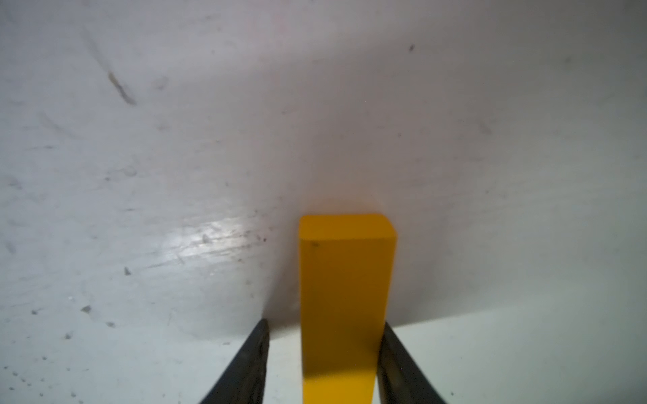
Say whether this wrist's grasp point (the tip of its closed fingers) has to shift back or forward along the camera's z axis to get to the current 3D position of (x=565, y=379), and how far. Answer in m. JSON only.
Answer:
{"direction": "forward", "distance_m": 0.026}

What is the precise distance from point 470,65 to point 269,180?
64 mm

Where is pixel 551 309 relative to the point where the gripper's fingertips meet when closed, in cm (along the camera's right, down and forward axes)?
(10.1, -0.5, 0.5)

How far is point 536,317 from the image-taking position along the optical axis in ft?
0.334

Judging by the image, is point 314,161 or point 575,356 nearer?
point 314,161

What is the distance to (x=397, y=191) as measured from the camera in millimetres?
75

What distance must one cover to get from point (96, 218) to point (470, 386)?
0.585ft

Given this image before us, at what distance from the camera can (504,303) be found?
9.8 cm

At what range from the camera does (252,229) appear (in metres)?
0.077

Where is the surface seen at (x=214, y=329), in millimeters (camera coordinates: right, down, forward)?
(-44, 50, 93)

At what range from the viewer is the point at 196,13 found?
0.054 m

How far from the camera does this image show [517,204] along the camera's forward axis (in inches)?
3.12

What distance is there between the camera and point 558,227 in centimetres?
8.4

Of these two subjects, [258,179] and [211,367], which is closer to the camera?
[258,179]

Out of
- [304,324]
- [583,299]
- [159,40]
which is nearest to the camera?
[159,40]

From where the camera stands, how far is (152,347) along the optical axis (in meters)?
0.094

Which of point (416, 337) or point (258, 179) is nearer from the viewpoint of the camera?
point (258, 179)

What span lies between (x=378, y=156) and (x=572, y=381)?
16.6 cm

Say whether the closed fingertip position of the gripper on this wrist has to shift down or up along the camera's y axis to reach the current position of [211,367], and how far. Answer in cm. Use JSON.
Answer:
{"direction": "down", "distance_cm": 2.0}

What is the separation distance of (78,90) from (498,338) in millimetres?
175

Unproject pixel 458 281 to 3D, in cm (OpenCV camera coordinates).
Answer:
(5.5, 3.1, 9.2)

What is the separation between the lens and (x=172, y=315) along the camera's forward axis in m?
0.089

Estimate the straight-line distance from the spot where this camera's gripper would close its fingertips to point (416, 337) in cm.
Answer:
4.3

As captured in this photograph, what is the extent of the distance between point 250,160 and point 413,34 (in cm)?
5.4

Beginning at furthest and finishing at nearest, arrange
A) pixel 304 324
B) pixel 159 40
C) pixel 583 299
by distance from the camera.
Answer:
pixel 583 299 → pixel 304 324 → pixel 159 40

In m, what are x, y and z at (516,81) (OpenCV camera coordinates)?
(0.055, -0.031, 0.064)
